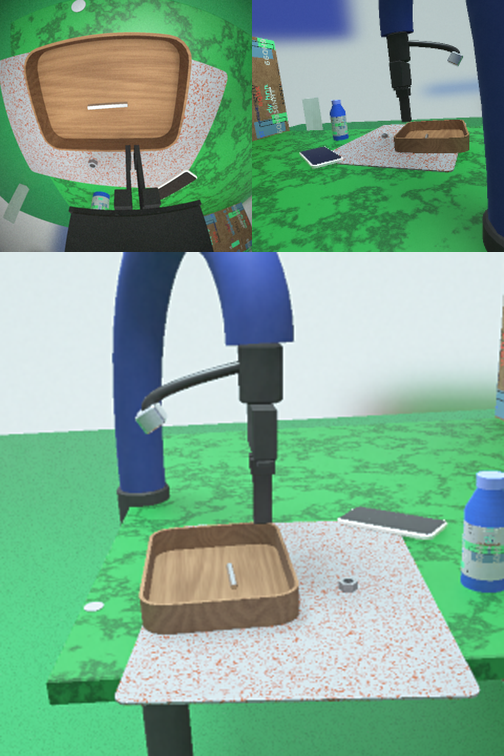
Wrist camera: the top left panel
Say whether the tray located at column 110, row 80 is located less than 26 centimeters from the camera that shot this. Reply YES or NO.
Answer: YES
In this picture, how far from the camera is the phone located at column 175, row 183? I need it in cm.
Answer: 30.0 centimeters
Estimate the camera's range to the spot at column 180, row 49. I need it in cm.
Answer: 14.0 centimeters
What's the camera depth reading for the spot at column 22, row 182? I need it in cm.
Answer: 161.0 centimeters
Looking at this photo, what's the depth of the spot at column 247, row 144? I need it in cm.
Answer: 25.2 centimeters
